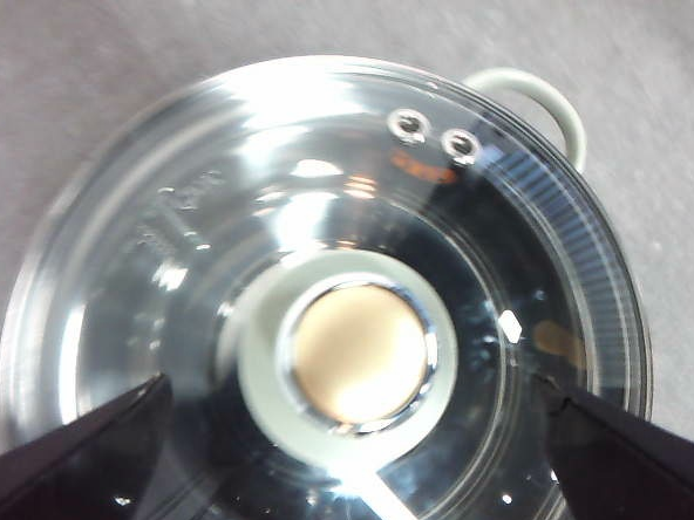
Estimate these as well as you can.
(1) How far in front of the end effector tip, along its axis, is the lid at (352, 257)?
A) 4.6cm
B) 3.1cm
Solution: A)
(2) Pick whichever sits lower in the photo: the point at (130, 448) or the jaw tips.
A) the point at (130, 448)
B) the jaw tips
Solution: A)
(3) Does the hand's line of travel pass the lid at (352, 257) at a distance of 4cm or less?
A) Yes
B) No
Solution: A)
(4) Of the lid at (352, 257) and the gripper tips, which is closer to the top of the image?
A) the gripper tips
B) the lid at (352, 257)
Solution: B)
